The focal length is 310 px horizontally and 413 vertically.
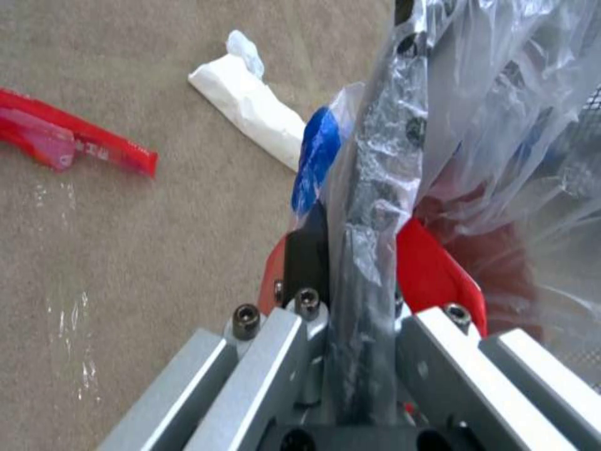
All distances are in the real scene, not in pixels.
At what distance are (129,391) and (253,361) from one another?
0.388 metres

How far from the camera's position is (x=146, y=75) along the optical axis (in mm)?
533

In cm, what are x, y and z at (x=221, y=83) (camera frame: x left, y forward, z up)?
(14.6, 57.0, 19.6)

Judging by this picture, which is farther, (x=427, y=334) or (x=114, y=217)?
(x=114, y=217)

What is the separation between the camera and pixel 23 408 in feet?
1.075

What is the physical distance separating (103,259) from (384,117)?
43.0 cm

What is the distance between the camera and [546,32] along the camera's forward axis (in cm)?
13.3

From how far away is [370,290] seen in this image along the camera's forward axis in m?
0.096

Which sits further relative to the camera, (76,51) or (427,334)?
(76,51)

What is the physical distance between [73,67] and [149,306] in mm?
305

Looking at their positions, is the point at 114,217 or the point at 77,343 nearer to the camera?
the point at 77,343

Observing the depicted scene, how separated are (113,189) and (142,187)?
39mm

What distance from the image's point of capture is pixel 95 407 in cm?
35.9

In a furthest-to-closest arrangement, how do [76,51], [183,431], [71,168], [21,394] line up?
[76,51] > [71,168] > [21,394] > [183,431]

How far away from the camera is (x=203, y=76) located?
1.865 feet

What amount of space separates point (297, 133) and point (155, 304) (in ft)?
1.201

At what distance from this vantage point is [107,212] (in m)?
0.432

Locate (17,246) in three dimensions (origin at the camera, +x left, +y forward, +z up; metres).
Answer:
(0.341, 0.366, -0.021)

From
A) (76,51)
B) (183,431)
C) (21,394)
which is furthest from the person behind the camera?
(76,51)

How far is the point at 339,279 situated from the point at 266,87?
600 mm

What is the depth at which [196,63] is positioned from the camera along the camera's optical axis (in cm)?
60.4

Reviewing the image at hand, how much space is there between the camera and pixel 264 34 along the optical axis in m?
0.758

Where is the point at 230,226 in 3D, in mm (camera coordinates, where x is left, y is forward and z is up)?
(120, 534, -3)
